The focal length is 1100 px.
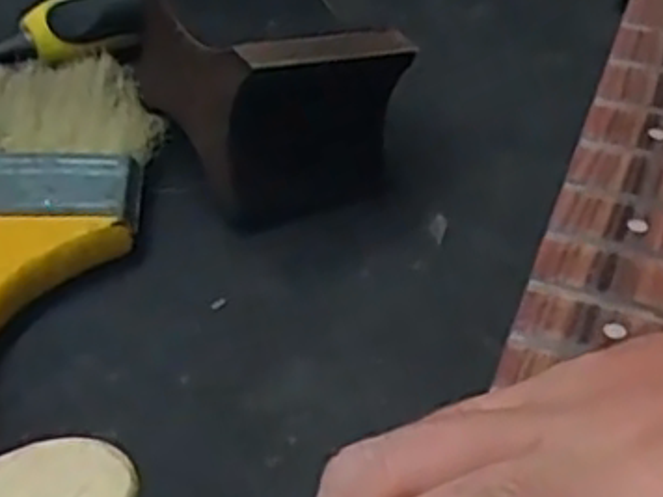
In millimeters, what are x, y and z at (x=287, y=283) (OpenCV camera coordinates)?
(-14, 11, 357)

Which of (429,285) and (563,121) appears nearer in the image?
(429,285)

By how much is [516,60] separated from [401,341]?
7.59 inches

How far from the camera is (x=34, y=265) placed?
333 millimetres

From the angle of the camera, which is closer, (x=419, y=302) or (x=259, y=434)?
(x=259, y=434)

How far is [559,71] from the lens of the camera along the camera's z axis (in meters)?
0.47

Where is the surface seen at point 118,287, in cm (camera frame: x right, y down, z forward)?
(-6.7, 1.2, 35.0)

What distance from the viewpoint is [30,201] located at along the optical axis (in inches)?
13.93

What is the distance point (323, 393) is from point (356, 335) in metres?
0.03

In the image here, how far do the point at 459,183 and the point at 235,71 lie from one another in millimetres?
104

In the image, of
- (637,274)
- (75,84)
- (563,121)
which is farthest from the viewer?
(563,121)

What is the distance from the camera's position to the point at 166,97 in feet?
1.31

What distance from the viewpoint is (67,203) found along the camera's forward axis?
35.3 centimetres

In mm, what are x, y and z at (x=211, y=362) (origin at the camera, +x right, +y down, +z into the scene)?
(-36, 34, 328)

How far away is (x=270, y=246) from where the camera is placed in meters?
0.37

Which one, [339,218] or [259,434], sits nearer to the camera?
[259,434]

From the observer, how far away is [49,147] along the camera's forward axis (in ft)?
1.24

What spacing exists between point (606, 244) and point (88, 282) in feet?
0.52

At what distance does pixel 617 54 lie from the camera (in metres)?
0.40

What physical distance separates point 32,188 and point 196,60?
6.9cm

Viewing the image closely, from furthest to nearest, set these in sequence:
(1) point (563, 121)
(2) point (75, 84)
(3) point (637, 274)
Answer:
(1) point (563, 121), (2) point (75, 84), (3) point (637, 274)

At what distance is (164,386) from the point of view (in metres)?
0.32

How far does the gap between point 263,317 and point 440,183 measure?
9.7 centimetres
